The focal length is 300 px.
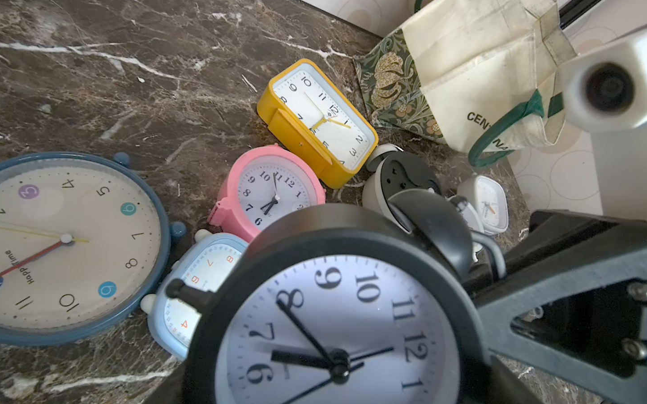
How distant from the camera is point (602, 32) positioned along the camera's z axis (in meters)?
0.616

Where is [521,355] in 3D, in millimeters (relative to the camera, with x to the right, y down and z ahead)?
(75, 54, 109)

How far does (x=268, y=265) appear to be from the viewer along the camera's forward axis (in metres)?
0.077

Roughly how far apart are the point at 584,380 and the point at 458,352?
0.239 feet

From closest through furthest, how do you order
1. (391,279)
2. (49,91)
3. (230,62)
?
1. (391,279)
2. (49,91)
3. (230,62)

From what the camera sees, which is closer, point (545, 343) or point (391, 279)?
point (391, 279)

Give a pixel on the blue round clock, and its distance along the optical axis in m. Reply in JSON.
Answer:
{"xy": [42, 247], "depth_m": 0.209}

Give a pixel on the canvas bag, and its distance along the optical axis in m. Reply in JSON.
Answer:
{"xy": [470, 51], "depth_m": 0.410}

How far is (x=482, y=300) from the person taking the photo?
11.1 centimetres

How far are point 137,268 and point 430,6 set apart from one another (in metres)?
0.478

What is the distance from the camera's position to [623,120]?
0.117m

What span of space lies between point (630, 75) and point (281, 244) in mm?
146

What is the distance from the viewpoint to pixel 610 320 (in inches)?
4.48

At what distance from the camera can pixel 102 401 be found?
0.712ft

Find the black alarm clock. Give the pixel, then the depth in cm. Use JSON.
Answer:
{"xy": [340, 355], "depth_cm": 8.1}

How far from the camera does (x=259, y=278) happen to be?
77 millimetres

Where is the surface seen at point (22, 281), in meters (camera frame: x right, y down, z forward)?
(-0.189, 0.047, 0.199)

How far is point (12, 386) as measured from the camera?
0.656ft

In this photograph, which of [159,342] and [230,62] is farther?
[230,62]

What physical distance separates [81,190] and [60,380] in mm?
123
